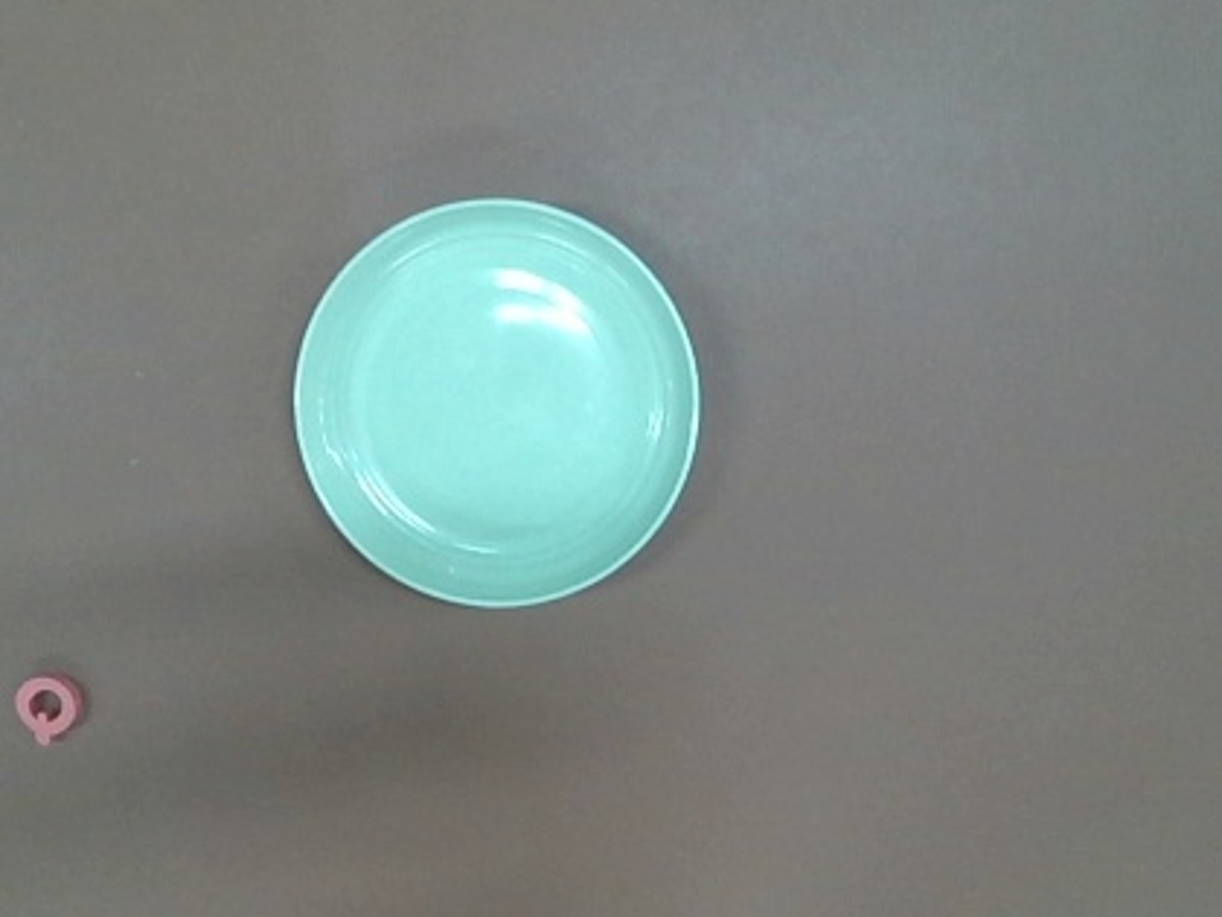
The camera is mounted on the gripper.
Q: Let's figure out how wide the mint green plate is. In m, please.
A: approximately 0.197 m
